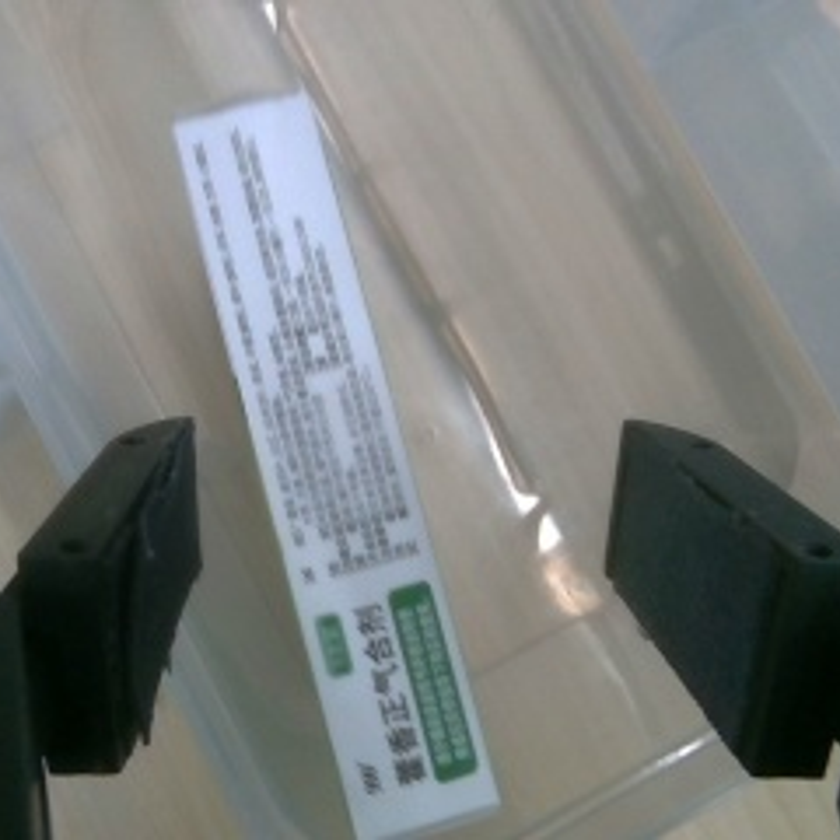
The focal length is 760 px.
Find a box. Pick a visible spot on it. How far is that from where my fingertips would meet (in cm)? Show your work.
Where the fingertips would meet: at (394, 464), depth: about 11.2 cm
Box: at (330, 435), depth: about 13.8 cm
Ahead = object depth - fingertip depth = 13.8 - 11.2 = 2.6 cm
Right of the fingertips: about -1.0 cm
Down from the fingertips: about -0.4 cm
Total distance = sqrt(ahead^2 + right^2 + down^2) = sqrt(2.6^2 + (-1.0)^2 + (-0.4)^2) = 2.8 cm
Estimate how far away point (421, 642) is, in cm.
13.6
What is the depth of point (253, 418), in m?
0.139
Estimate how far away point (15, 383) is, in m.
0.138
